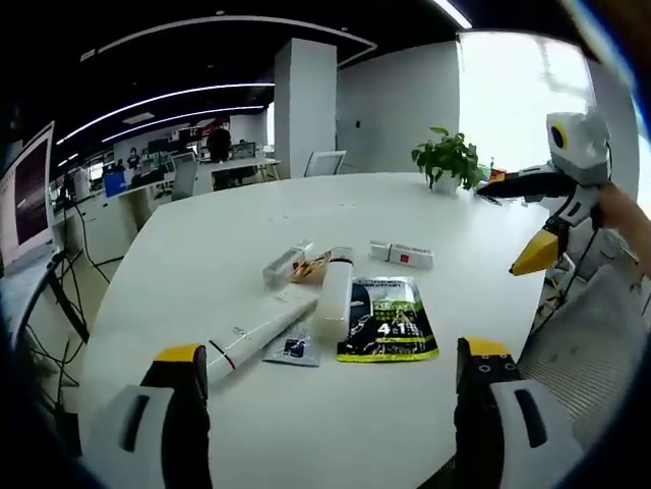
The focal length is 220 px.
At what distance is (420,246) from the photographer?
45.0 centimetres

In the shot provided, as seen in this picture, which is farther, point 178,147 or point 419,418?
point 178,147

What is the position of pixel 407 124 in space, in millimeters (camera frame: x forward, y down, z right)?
(2444, -1596, 1034)

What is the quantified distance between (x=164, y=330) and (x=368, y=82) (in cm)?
374.8

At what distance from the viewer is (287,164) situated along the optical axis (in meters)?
2.724

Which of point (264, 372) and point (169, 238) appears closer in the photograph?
point (264, 372)

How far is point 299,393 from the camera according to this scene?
17.1cm

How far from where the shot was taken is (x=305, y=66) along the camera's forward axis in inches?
84.40

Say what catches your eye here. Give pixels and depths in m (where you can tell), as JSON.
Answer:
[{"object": "red band", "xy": [336, 260]}, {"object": "small tube", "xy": [288, 263], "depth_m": 0.334}, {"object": "short bottle", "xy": [402, 255], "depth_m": 0.371}, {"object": "small sachet", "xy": [295, 348], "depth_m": 0.221}, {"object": "long white tube", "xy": [254, 336], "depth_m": 0.205}, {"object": "white tabletop", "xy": [183, 255], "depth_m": 0.398}]

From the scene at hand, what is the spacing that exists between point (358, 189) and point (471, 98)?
7.056ft

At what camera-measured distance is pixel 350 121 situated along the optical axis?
324.3cm

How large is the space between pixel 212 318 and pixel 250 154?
3.548 meters

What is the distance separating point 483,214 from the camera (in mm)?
698

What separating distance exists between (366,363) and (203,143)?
5.062 m

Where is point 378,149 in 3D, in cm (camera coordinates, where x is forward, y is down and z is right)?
(296.1, -141.9, 72.9)

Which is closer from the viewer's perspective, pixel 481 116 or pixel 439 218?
pixel 439 218

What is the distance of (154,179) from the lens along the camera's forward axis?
1641 millimetres

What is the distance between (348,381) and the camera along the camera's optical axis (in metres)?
0.186
